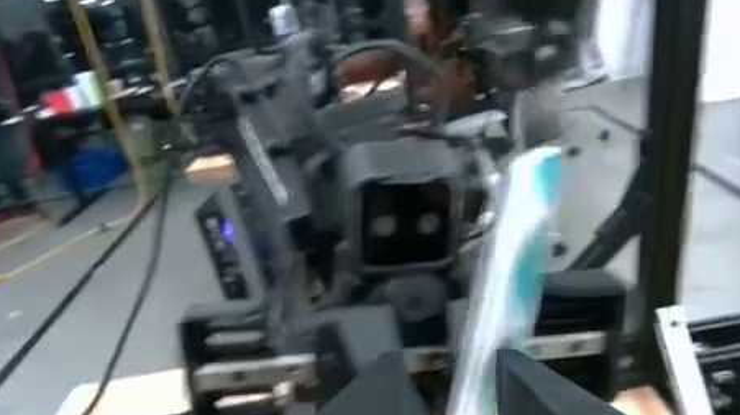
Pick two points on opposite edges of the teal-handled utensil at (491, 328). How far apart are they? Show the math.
Real size ≈ 1.5 cm
Opposite edges: (464, 322), (530, 337)
Size in pixels = sqrt((530 - 464)^2 + (337 - 322)^2) = 68 px
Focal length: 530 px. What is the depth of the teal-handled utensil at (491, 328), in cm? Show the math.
Depth = focal length * real size / size in pixels = 530 * 1.5 / 68 = 11.7 cm
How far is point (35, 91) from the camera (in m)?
3.580
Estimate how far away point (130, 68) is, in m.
3.551
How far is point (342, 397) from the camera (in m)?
0.082
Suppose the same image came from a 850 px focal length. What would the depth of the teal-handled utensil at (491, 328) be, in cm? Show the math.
Depth = focal length * real size / size in pixels = 850 * 1.5 / 68 = 18.8 cm
